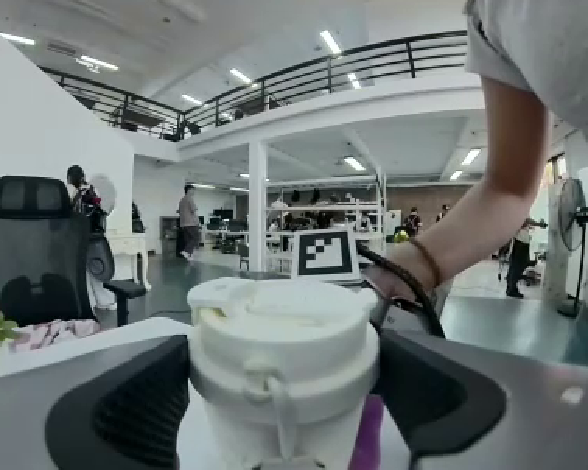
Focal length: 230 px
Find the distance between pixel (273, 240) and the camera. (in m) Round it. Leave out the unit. 4.9
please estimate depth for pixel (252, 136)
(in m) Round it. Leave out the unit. 4.1
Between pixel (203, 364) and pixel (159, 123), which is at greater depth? pixel (159, 123)
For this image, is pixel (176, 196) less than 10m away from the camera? yes
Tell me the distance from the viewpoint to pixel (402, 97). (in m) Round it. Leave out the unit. 2.9
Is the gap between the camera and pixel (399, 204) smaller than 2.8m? no
